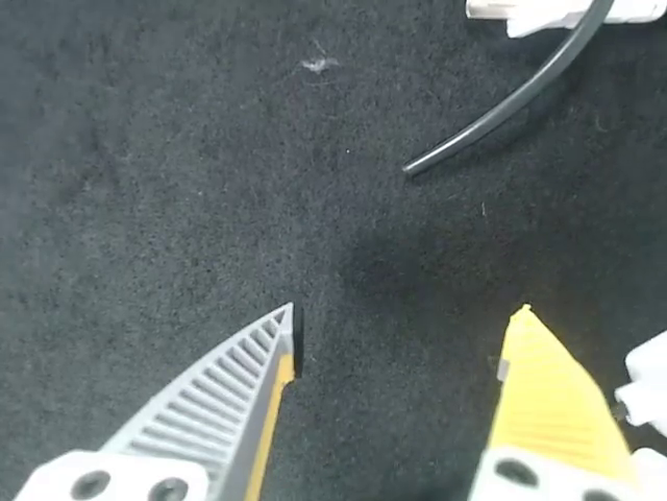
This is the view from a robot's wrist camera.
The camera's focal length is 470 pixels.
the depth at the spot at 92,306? 15.6 centimeters.
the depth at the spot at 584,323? 15.3 centimeters.
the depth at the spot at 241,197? 14.8 centimeters.
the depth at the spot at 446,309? 15.4 centimeters.
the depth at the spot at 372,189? 14.7 centimeters.
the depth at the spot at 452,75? 14.1 centimeters.
